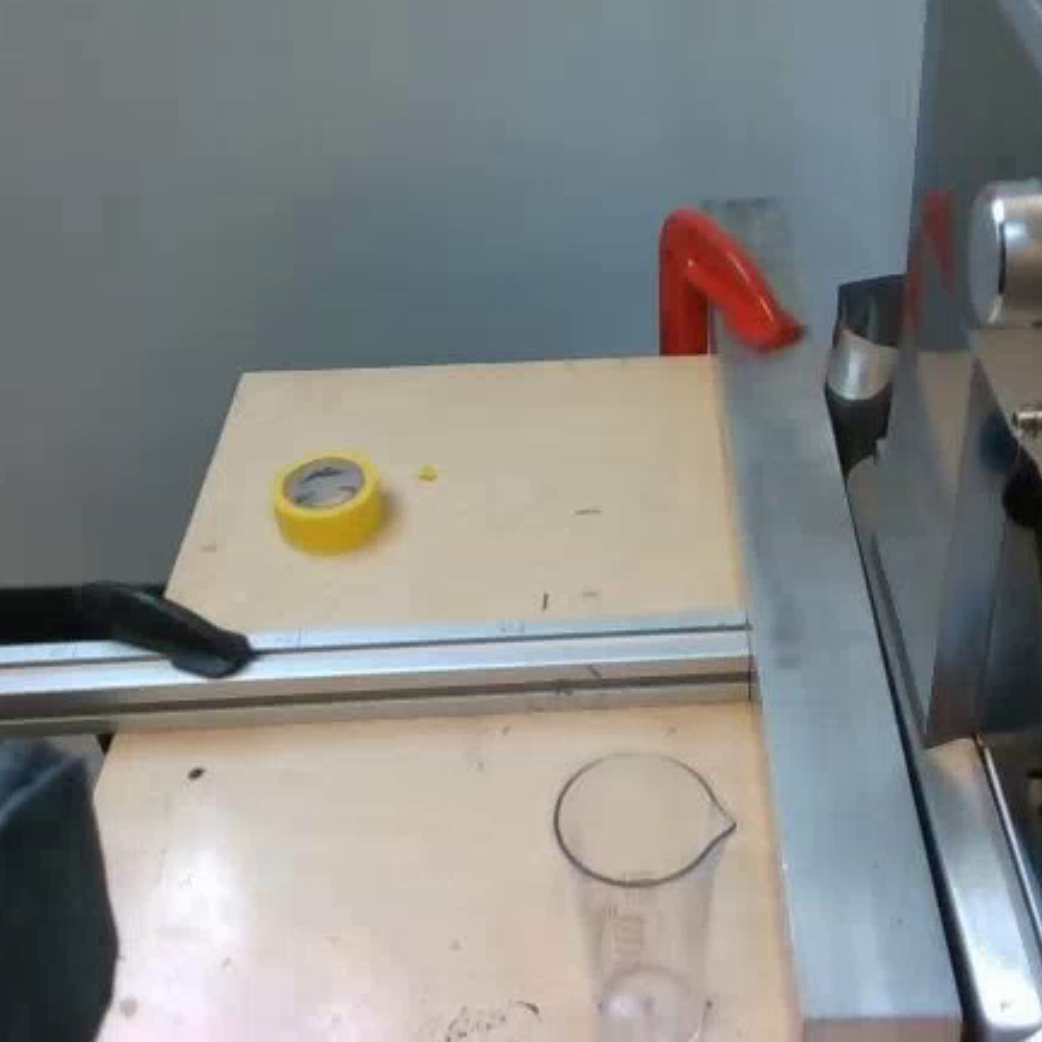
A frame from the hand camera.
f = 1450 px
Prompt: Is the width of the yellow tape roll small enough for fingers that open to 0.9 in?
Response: No.

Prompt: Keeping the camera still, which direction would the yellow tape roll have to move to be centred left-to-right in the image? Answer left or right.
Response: Right.

